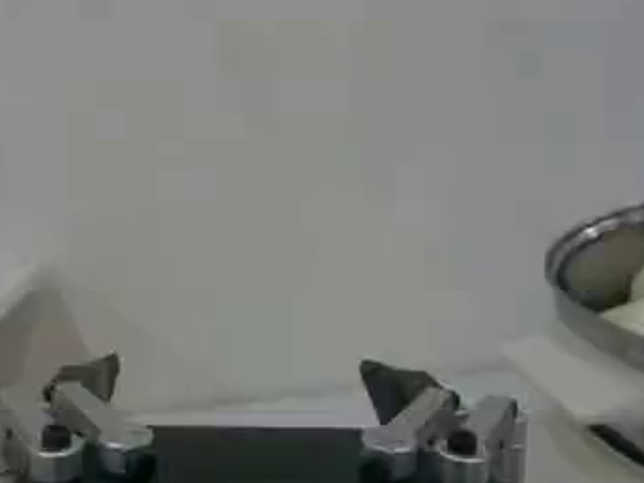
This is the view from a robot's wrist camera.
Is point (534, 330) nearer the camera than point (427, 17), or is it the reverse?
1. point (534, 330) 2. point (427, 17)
2
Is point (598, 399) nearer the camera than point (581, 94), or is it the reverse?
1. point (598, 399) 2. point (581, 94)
1
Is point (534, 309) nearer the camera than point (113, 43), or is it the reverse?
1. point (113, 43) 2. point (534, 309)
1
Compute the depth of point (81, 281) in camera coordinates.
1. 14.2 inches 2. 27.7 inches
2
